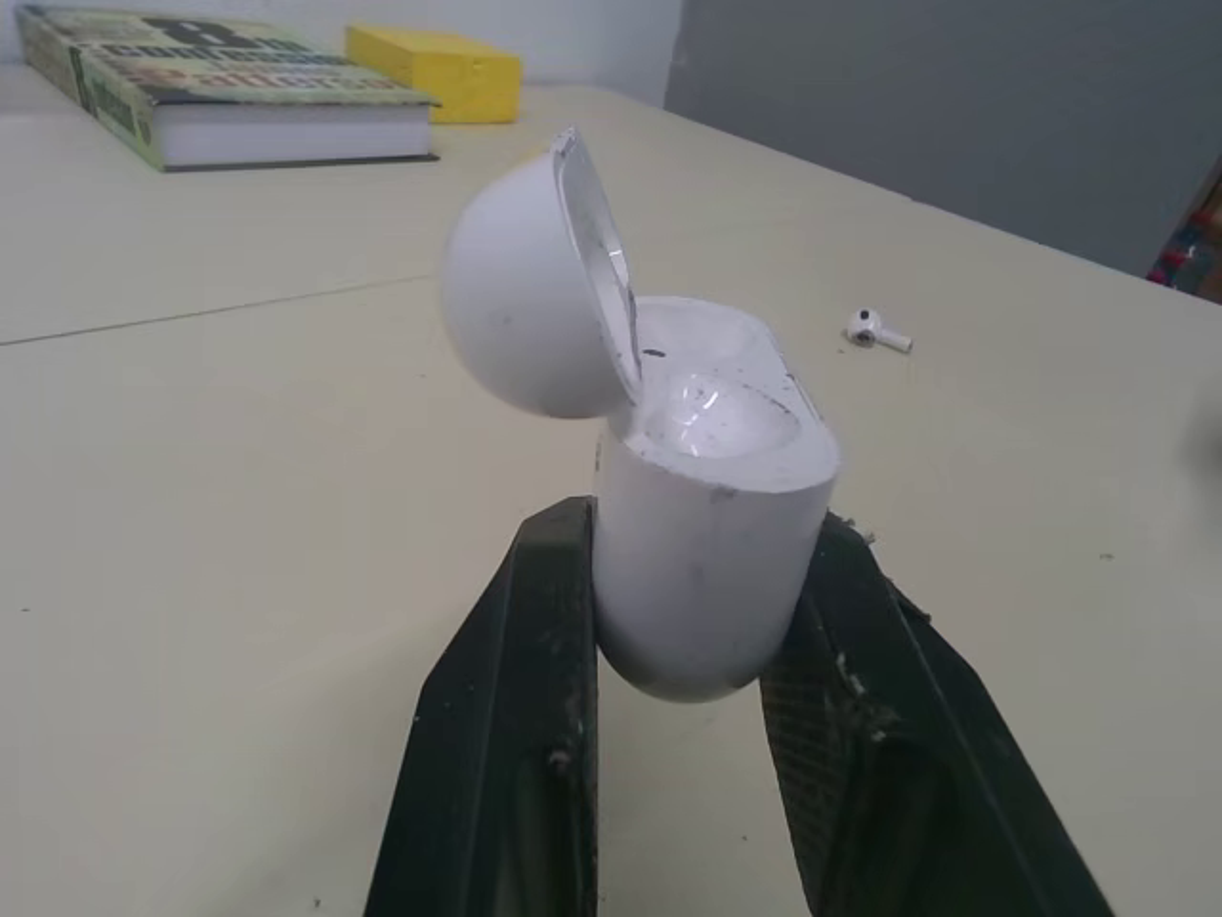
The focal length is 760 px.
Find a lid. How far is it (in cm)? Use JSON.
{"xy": [537, 295], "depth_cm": 5.9}
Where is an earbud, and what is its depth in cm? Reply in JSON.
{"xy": [867, 329], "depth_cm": 33.1}
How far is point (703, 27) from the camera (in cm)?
82.6
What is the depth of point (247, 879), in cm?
11.5
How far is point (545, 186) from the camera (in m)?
0.062
